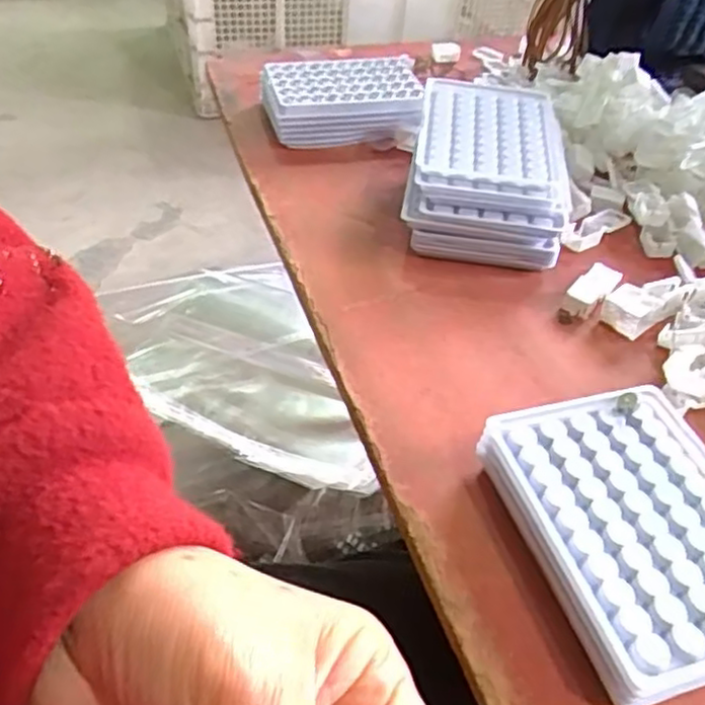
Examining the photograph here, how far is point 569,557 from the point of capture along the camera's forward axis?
280 millimetres

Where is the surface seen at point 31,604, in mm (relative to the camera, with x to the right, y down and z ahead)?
(-75, 59, 166)

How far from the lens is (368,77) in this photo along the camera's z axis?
22.79 inches

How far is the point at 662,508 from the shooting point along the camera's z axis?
0.982ft

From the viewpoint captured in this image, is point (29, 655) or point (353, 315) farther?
point (353, 315)

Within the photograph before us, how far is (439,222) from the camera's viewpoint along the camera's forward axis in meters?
0.450

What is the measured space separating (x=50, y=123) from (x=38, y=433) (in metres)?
1.525

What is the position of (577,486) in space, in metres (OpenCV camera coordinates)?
(0.098, 0.058, 0.305)

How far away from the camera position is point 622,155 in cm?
53.5

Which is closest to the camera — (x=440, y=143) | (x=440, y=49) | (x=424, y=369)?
(x=424, y=369)

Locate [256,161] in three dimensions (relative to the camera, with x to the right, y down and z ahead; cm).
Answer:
(-7.3, -14.6, 54.8)

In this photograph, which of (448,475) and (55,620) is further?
(448,475)

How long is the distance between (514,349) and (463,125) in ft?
0.799

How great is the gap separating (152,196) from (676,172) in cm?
114.0

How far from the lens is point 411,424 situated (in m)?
0.359

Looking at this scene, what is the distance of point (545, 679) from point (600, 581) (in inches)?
1.69

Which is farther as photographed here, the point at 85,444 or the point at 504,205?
the point at 504,205

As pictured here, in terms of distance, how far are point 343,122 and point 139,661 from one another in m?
0.468

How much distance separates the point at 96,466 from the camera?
0.195m

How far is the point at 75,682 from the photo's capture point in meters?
0.175

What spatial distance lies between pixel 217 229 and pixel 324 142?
84.3 cm

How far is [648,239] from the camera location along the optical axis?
0.483 m

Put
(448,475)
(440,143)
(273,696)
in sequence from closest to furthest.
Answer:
(273,696)
(448,475)
(440,143)
